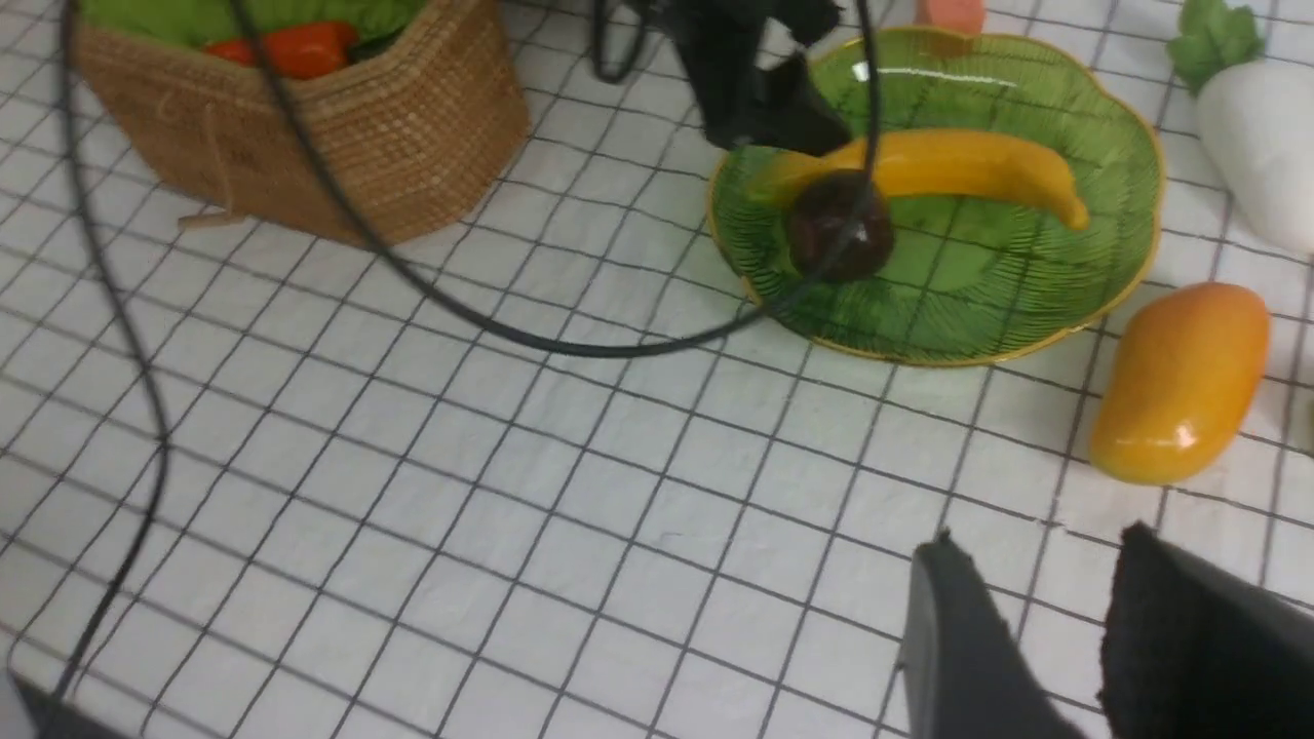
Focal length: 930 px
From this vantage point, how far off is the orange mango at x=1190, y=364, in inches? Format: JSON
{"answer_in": 17.2}
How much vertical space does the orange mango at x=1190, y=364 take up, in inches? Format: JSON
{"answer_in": 2.1}
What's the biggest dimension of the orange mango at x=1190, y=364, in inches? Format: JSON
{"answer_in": 4.2}
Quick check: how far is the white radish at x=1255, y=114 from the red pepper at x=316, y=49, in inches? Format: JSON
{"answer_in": 21.8}
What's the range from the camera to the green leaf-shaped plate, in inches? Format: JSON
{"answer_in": 21.2}
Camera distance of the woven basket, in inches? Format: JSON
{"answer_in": 21.4}
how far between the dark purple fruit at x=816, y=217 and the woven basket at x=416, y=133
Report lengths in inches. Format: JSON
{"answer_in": 9.3}
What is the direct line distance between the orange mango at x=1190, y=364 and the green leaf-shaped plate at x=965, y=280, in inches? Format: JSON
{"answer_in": 5.3}
